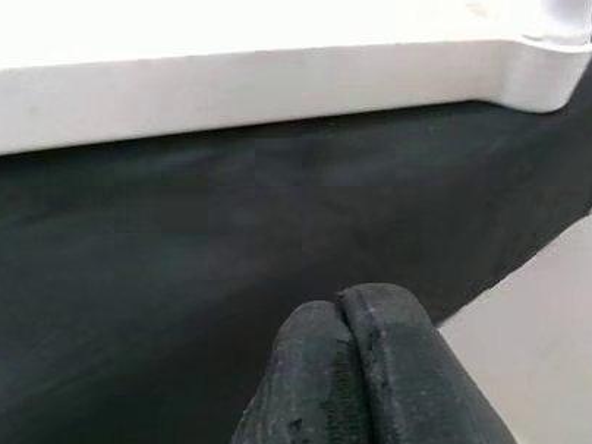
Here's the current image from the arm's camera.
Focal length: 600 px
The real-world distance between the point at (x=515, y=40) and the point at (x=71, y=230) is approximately 226 millimeters.
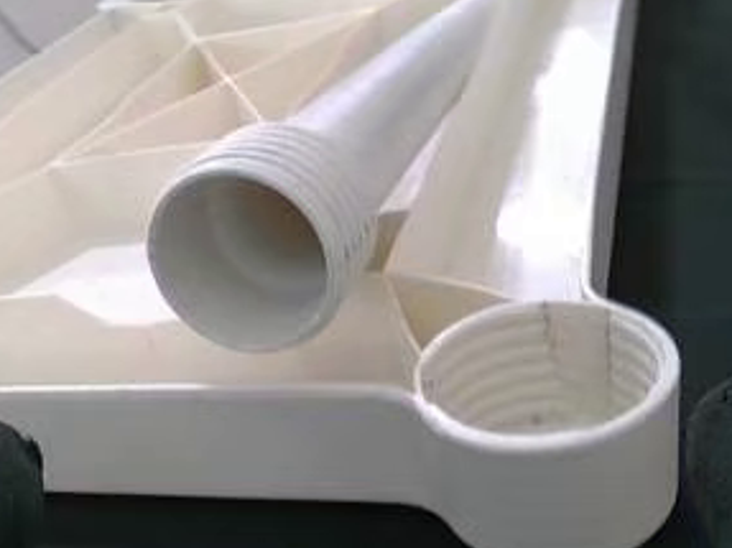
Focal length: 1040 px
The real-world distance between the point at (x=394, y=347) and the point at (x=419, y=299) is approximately 12 millimeters.
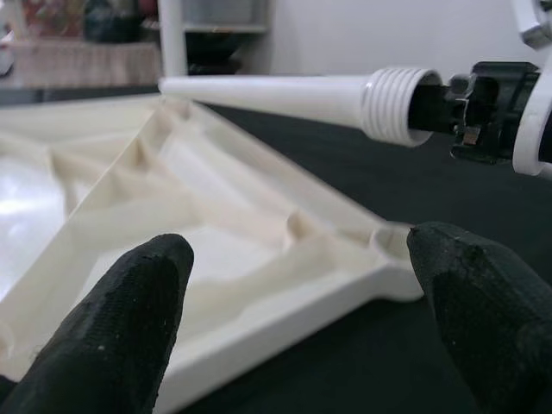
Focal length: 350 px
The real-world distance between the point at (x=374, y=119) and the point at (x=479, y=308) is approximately 176 millimeters.
